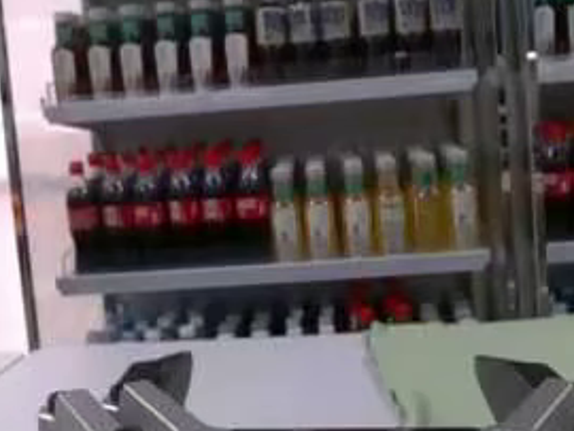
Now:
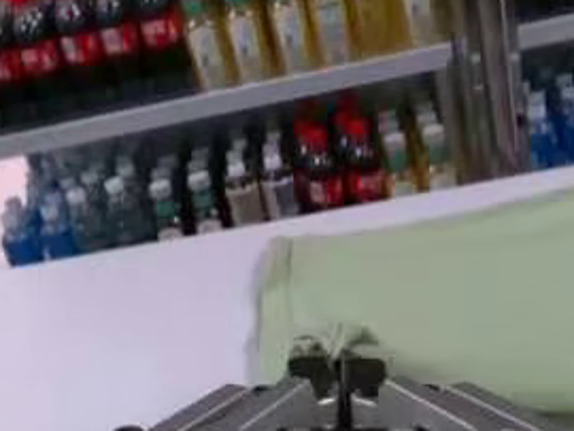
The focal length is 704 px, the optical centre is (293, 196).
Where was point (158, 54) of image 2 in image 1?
[246, 225]
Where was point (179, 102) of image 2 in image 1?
[255, 268]
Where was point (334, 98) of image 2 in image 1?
[384, 287]
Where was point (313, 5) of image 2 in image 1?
[378, 203]
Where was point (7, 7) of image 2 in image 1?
[130, 171]
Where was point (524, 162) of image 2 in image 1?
hidden
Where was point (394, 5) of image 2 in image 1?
[445, 213]
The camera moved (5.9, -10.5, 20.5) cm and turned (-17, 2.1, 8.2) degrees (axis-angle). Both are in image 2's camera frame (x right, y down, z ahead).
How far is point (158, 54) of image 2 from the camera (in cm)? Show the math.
Same point in image 1: (246, 225)
Lens distortion: small
Corrected for the turn = (246, 225) rotated by (17, -2.1, -8.2) degrees = (207, 21)
Disparity in x = 207 - 158 = 49 px
Pixels from centre = 207 - 293 = -86 px
Depth = (focal length * move right - pixels from centre * move ahead) / disparity = (704 * 5.9 - (-86) * 20.5) / 49 = (4153.6 - (-1763)) / 49 = 5916.6 / 49 = 120.7 cm
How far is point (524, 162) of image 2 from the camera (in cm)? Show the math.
Same point in image 1: hidden, so can't triangulate
Depth ≈ 120.9 cm
